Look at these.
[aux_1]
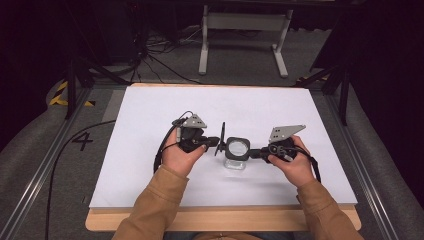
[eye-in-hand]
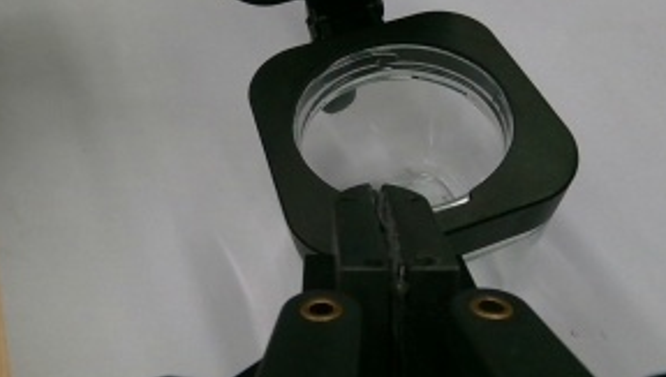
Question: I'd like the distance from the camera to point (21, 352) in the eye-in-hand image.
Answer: 18.7 cm

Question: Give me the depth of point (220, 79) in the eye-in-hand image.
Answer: 25.9 cm

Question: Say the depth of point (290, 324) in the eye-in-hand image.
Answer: 6.7 cm

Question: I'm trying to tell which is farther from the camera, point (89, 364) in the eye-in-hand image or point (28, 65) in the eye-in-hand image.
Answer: point (28, 65) in the eye-in-hand image

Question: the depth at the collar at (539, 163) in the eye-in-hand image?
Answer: 12.0 cm

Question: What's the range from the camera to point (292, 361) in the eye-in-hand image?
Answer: 6.0 cm

